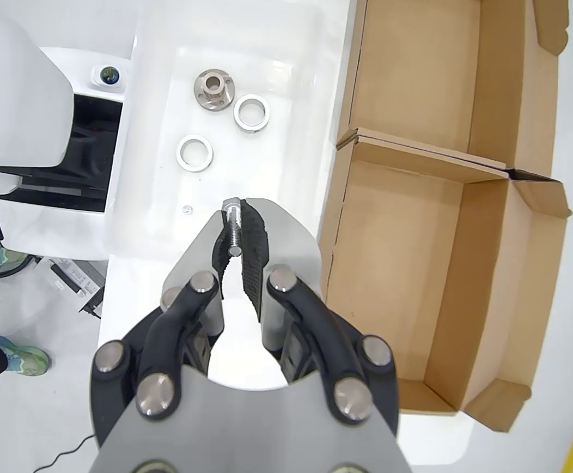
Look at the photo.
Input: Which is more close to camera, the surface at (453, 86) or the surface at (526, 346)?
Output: surface at (453, 86)
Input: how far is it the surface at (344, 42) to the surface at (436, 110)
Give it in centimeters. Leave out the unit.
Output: 16.8
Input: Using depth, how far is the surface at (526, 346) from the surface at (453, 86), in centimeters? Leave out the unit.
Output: 45.7
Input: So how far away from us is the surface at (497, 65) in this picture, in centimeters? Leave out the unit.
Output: 37.0
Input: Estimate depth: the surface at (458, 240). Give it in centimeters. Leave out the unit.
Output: 40.0
